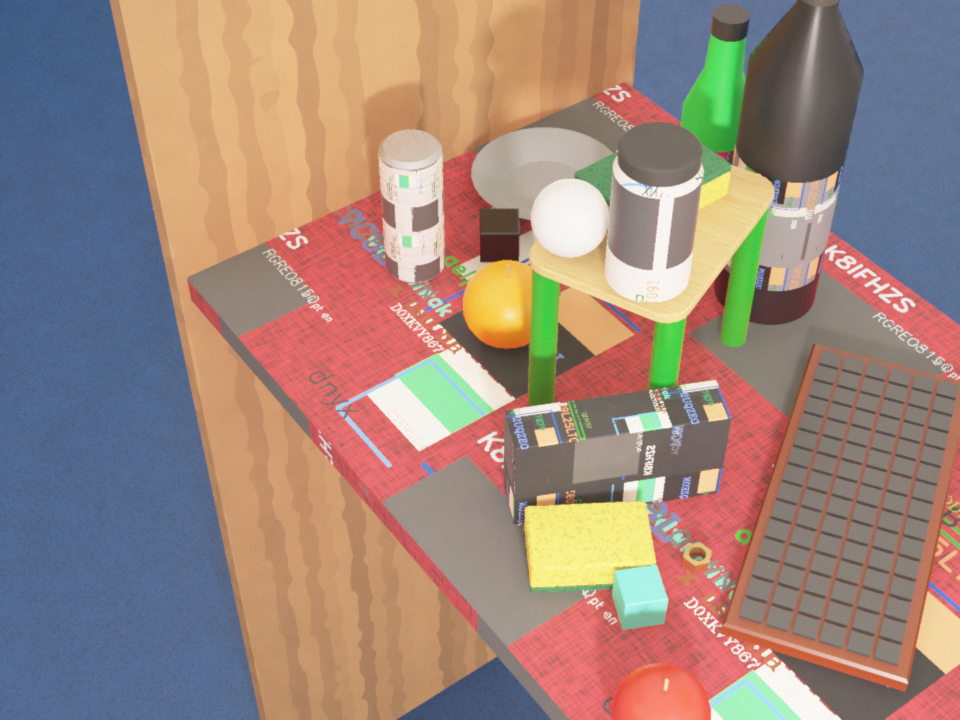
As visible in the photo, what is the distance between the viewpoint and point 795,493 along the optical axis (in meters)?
1.104

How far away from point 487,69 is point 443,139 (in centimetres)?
7.8

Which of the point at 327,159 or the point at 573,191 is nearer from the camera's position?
the point at 573,191

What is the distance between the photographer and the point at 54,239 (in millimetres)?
2748

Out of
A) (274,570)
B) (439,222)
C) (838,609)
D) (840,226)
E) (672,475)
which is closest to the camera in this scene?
(838,609)

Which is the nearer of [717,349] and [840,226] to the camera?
[717,349]

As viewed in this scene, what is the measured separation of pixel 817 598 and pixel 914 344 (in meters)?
0.301

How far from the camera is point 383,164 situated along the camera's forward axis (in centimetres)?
120.9

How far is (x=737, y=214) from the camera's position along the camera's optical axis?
1110 millimetres

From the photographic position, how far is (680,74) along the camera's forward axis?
3118 millimetres

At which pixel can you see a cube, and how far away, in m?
(499,235), 1.289 m

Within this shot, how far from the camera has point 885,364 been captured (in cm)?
120.3

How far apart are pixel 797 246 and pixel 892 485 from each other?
8.38 inches

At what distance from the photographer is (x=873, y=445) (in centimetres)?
113.8

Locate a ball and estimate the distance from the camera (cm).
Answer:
(570, 218), 103.5 cm

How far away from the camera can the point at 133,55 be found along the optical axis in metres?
1.130

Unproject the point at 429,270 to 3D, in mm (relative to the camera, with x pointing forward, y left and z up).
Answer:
(1283, 44, 79)

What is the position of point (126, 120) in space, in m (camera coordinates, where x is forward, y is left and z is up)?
(3.009, 0.727, 0.493)

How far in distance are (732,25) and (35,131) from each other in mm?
2137
